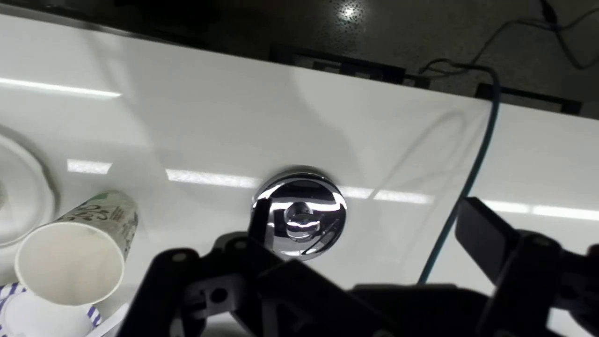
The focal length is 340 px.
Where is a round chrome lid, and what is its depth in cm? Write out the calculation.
Position in the image: (309, 207)
Edge pixels: (290, 171), (314, 257)
Size in pixels = sqrt((314 - 290)^2 + (257 - 171)^2) = 89 px
Actual size ≈ 12.4 cm
Depth = focal length * actual size / size in pixels = 340 * 12.4 / 89 = 47.4 cm
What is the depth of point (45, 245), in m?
0.315
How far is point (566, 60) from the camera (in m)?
1.247
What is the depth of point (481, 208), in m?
0.142
